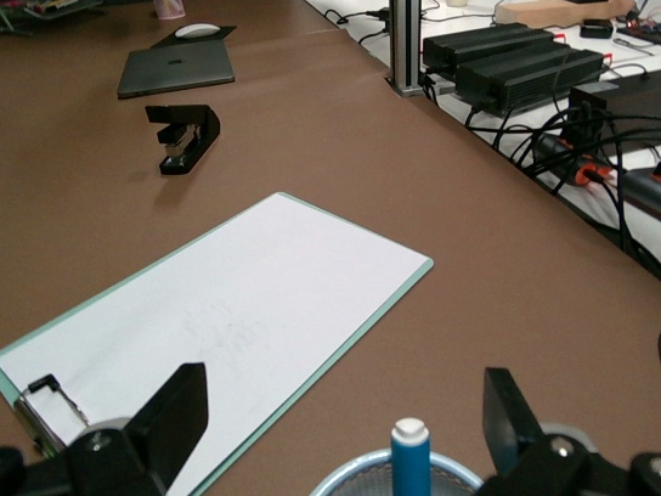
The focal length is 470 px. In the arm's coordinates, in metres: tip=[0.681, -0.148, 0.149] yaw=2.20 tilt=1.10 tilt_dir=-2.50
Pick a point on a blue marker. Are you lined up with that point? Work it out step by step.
Blue marker: at (411, 462)
Where the gripper would land, going straight down: (361, 473)
Offset right in the picture ~ 0.021 m
Offset up in the picture ~ -0.002 m
Picture right, in the arm's axes = (cos(yaw), sin(yaw)) = (cos(2.20), sin(2.20)) = (-0.589, 0.808)
Picture up, in the arm's axes = (-sin(yaw), cos(yaw)) = (-0.808, -0.589)
Move = offset right * picture right + offset up * picture up = 0.021 * (-0.589, 0.808) + (-0.002) * (-0.808, -0.589) = (-0.011, 0.018) m
Goal = tip + move = (0.681, -0.148) + (-0.011, 0.018) = (0.670, -0.130) m
Length of the move = sqrt((-0.011)**2 + 0.018**2) = 0.021 m
Lined up (within 0.02 m)? 0.021 >= 0.02, so no
